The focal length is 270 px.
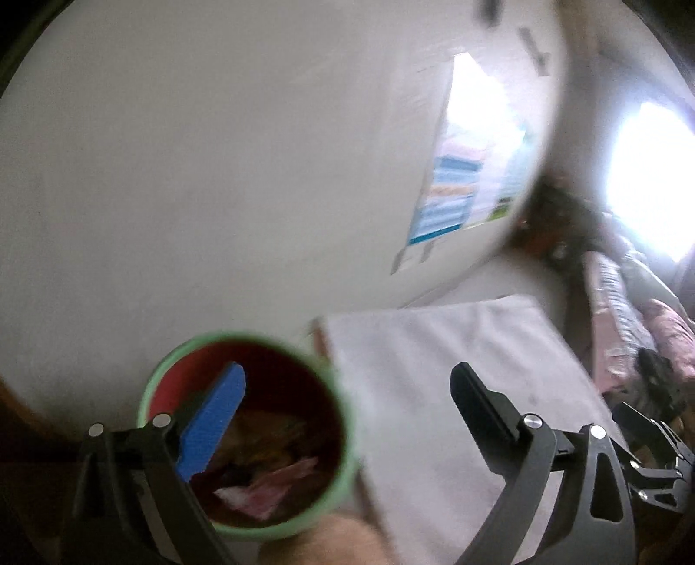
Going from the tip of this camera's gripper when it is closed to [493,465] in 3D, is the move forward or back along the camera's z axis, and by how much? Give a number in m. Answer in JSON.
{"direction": "back", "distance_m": 0.065}

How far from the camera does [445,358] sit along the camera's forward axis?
0.380m

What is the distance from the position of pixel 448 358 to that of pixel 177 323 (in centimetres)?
43.8

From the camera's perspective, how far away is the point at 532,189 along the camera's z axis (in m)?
1.725

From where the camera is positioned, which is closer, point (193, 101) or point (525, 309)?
point (193, 101)

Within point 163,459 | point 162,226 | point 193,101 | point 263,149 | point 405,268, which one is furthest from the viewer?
point 405,268

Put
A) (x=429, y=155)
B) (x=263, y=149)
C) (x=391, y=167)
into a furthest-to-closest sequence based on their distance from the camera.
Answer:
1. (x=429, y=155)
2. (x=391, y=167)
3. (x=263, y=149)

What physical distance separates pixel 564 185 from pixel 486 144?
73.37 inches

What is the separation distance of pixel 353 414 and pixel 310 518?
0.391 feet

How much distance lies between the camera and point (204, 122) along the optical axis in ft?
0.780

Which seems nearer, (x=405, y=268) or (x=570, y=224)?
(x=405, y=268)

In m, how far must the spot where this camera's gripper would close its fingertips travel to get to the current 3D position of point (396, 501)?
0.202

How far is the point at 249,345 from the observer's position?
30.9 centimetres

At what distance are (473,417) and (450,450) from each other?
0.798 ft

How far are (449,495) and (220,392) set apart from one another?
280 millimetres

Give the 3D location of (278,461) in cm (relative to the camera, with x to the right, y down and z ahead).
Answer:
(-9.7, 23.5, 31.2)

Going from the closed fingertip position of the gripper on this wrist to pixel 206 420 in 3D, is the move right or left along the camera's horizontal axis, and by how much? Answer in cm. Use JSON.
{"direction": "left", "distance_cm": 4.8}

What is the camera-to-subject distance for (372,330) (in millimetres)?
400

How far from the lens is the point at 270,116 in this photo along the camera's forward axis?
0.290m

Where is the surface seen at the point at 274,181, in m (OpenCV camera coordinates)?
(-0.108, -0.166, 0.362)

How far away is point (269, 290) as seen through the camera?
49.0 centimetres

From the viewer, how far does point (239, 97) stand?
24.4cm

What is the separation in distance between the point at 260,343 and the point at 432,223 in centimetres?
66.8

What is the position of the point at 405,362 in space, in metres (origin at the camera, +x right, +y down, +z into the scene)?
(0.082, 0.098, 0.363)

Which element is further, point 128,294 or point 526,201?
point 526,201

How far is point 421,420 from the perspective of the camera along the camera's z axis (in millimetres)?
295

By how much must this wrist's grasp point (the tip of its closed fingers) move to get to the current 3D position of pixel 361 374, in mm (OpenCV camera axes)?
(17, 69, 203)
